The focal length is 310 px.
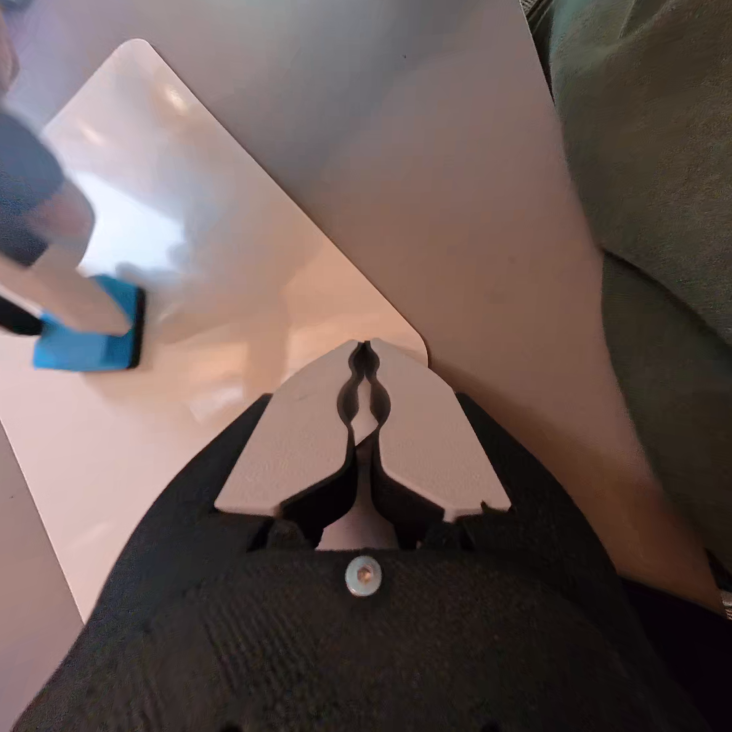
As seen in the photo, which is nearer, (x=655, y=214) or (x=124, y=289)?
(x=655, y=214)

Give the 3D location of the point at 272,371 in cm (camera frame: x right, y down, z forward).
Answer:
(-4.9, 0.3, 15.9)

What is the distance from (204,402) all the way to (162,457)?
0.125 ft

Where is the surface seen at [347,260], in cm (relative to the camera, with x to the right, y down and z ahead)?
(-0.9, -5.4, 15.8)

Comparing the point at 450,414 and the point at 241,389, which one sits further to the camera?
the point at 241,389

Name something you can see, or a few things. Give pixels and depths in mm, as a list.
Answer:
- eraser (79, 344): 164 mm
- board (198, 237): 182 mm

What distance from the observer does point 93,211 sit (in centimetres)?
14.5

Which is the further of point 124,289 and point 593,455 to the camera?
point 124,289

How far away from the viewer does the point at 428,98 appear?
15.9 centimetres

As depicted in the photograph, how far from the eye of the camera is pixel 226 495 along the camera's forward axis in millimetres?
66

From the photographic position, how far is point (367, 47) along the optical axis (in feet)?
0.563

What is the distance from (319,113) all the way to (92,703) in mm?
229

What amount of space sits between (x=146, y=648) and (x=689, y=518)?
0.159m

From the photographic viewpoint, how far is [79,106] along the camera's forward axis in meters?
0.221

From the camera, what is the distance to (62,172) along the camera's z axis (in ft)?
0.406

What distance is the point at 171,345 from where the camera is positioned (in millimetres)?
176

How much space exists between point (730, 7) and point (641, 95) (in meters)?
0.022

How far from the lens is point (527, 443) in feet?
0.422
